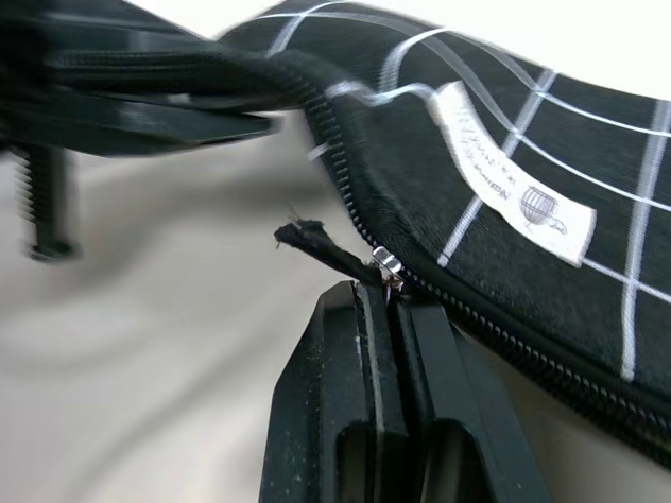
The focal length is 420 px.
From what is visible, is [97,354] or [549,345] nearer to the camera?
[549,345]

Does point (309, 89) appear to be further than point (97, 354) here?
No

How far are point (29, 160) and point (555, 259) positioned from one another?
150 millimetres

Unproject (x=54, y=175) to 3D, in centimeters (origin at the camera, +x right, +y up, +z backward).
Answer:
(-8.9, 2.4, -13.1)

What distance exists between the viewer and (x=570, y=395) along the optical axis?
79 millimetres

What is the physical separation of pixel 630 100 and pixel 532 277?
0.12m

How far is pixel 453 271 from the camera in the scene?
83mm

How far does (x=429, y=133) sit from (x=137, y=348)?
4.78 inches

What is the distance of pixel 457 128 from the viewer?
114mm

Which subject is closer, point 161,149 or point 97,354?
point 161,149

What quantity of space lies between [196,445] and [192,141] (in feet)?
0.29

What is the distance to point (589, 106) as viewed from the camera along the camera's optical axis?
0.15 metres

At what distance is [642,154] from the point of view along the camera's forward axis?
5.27 inches

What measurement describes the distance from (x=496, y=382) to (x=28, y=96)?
0.394 feet

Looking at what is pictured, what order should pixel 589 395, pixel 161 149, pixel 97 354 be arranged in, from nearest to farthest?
1. pixel 589 395
2. pixel 161 149
3. pixel 97 354

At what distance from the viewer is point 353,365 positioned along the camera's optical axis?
6.3 cm

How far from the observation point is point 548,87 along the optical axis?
156mm

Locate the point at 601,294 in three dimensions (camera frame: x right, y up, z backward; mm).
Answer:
(58, -9, -92)

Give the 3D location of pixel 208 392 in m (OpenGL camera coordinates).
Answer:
(-0.040, -0.045, -0.132)

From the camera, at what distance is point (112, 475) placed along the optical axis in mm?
125

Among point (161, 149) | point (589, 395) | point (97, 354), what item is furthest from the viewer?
point (97, 354)

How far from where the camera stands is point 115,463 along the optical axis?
127 millimetres
